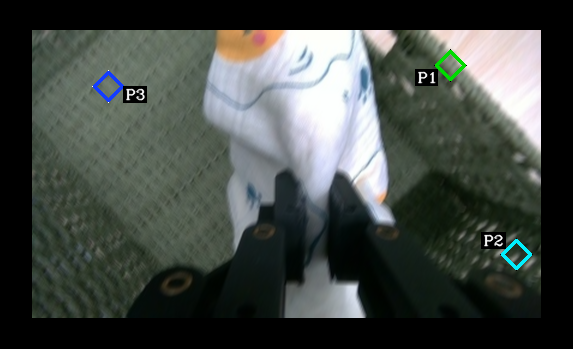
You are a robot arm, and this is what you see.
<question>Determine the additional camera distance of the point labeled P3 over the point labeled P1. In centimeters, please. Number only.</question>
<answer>12.2</answer>
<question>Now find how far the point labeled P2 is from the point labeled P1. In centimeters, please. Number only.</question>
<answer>13.0</answer>
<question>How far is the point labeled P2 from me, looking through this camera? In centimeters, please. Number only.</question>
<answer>16.5</answer>
